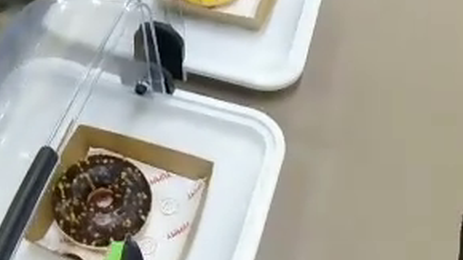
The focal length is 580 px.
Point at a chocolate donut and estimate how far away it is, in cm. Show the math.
Position in the image: (101, 196)
Endpoints: (56, 223), (145, 178)
Size in pixels = sqrt((145 - 56)^2 + (223 - 178)^2) = 100 px
Real size: about 9.2 cm
Depth = focal length * real size / size in pixels = 580 * 9.2 / 100 = 53.4 cm
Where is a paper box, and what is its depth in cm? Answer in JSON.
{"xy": [176, 174], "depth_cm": 55.4}
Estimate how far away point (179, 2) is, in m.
0.671
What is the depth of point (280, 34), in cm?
67.2
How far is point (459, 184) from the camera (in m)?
0.577
